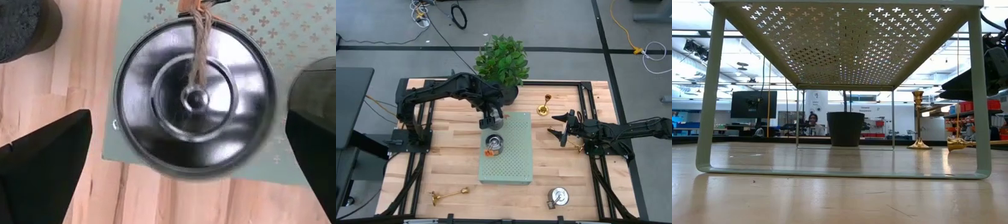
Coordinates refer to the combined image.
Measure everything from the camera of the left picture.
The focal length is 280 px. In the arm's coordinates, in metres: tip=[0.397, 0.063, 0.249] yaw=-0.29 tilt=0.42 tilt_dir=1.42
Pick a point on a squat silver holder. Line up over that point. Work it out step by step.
Squat silver holder: at (193, 96)
Where the gripper would land: (190, 120)
Gap right in the picture ≈ 0.001 m
Gap up in the picture ≈ 0.011 m
Picture right, in the arm's axes = (cos(yaw), sin(yaw)) = (cos(-0.29), sin(-0.29)) = (0.958, -0.286)
Picture up, in the arm's axes = (-sin(yaw), cos(yaw)) = (0.286, 0.958)
Move = gap right × picture right + gap up × picture up = 0.001 × (0.958, -0.286) + 0.011 × (0.286, 0.958) = (0.004, 0.010) m
Goal = tip + move = (0.397, 0.063) + (0.004, 0.010) = (0.401, 0.073) m
Length of the move = √(0.004² + 0.010²) = 0.011 m
Lined up before moving (within 0.02 m)? 0.011 < 0.02, so yes
